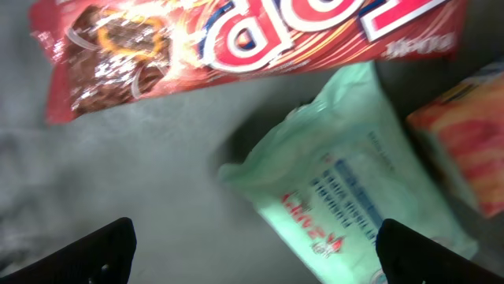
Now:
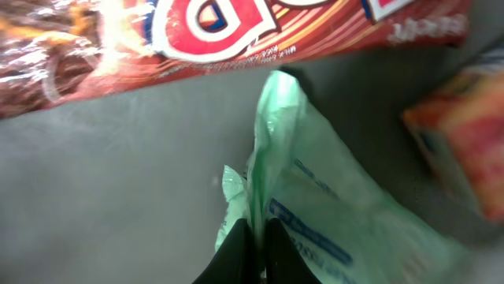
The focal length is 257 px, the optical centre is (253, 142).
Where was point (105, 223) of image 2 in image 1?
[159, 193]
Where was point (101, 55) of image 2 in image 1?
[169, 66]
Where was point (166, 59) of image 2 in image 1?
[212, 69]
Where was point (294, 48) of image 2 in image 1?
[305, 62]
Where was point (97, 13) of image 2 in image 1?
[168, 38]
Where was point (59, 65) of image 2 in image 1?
[142, 73]
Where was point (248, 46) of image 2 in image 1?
[271, 61]
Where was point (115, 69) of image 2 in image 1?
[177, 76]
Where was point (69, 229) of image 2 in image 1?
[134, 195]
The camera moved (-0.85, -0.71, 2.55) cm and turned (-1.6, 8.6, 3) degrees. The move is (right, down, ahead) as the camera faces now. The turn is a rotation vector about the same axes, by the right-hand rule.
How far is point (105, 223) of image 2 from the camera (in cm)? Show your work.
Match in image 1: (159, 193)
Lens distortion: small
Without the rotation = (159, 193) rotated by (1.6, -8.6, -3) degrees = (116, 195)
Shift in y = 195 - 223 = -28 px
Pixels from centre = 195 - 142 = 53 px
Depth = (focal length * move down - pixels from centre * move ahead) / shift = (257 * (-0.71) - 53 * 2.55) / (-28) = (-182.47 - 135.15) / (-28) = -317.62 / (-28) = 11.3 cm
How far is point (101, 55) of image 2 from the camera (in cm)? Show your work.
Match in image 1: (169, 66)
Lens distortion: small
Without the rotation = (169, 66) rotated by (1.6, -8.6, -3) degrees = (118, 59)
Shift in x = 118 - 101 = 17 px
Pixels from centre = 118 - 253 = -135 px
Depth = (focal length * move right - pixels from centre * move ahead) / shift = (257 * (-0.85) - (-135) * 2.55) / 17 = (-218.45 - (-344.25)) / 17 = 125.8 / 17 = 7.4 cm
